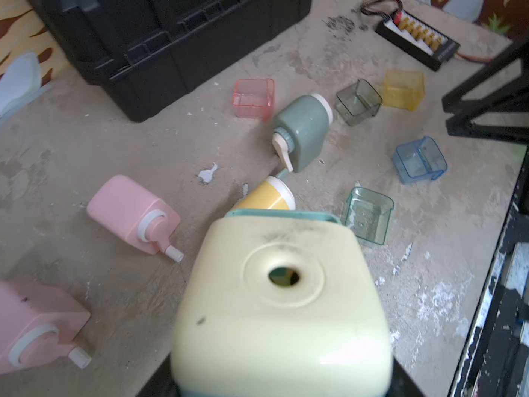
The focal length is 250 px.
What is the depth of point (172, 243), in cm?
33.0
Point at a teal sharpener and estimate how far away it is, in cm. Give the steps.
Pixel: (282, 302)
Opposite edges: (177, 316), (385, 316)
Span in the image = 385 - 177 = 208 px
True span ≈ 5.0 cm
Distance = focal length · true span / span in the image = 250 · 5.0 / 208 = 6.0 cm
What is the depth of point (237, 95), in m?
0.424
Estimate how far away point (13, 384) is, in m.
0.270
